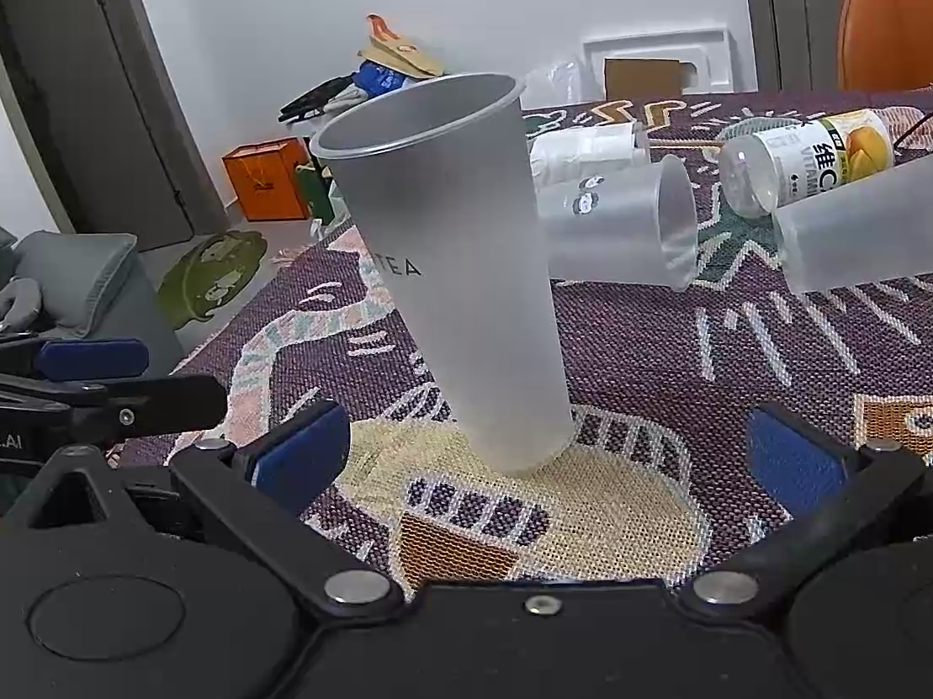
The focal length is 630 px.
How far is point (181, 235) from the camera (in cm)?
278.7
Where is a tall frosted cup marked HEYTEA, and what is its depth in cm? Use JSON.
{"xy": [430, 165], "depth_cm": 20.7}
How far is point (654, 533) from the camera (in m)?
0.26
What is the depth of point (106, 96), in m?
2.38
